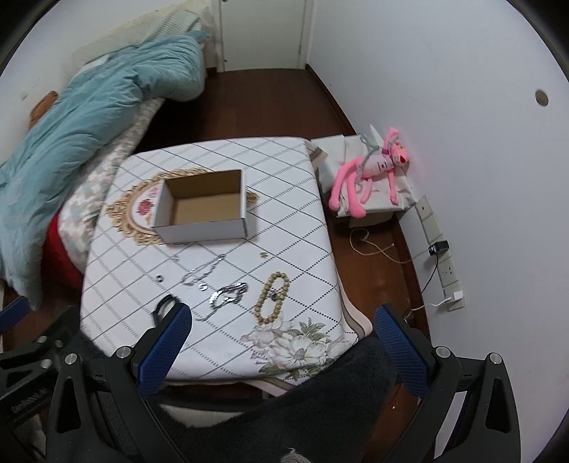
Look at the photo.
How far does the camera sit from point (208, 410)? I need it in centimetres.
Depth: 29.9 cm.
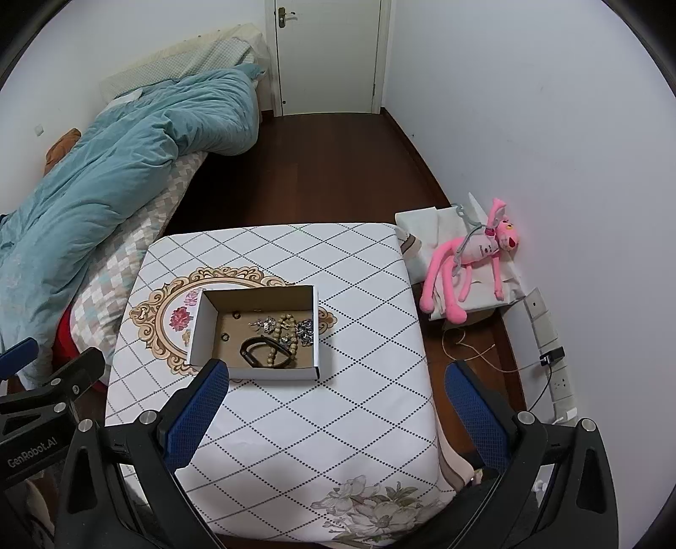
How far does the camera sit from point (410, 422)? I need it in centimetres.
Depth: 32.8 cm.
